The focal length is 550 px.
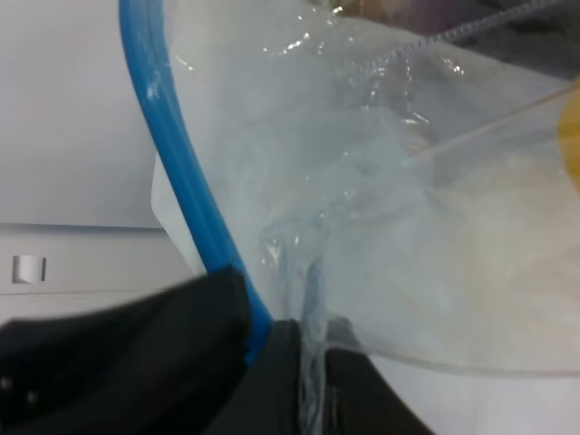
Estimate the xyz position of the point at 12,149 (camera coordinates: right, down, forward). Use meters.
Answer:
(-0.411, -0.102, 0.819)

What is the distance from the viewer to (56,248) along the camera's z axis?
129.1cm

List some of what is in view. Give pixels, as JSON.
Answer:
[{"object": "blue strip", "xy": [172, 154]}]

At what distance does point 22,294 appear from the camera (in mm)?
1353

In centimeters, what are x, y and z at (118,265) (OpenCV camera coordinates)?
(-41.6, 11.4, 133.0)

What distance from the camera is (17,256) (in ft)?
4.20

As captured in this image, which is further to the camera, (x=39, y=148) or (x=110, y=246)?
(x=110, y=246)

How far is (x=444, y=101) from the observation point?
0.32 meters

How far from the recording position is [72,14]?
0.70 meters

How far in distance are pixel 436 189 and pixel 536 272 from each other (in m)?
0.07

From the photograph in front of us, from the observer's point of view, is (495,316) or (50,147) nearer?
(495,316)

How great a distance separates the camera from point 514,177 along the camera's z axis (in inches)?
11.32

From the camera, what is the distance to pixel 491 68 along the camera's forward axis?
0.989ft

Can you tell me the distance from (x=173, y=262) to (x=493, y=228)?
1.13m

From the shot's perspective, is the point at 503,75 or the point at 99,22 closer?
the point at 503,75

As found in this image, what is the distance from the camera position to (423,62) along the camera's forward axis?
32.8 centimetres

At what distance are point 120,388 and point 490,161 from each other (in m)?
0.25

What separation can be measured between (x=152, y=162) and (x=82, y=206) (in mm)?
146
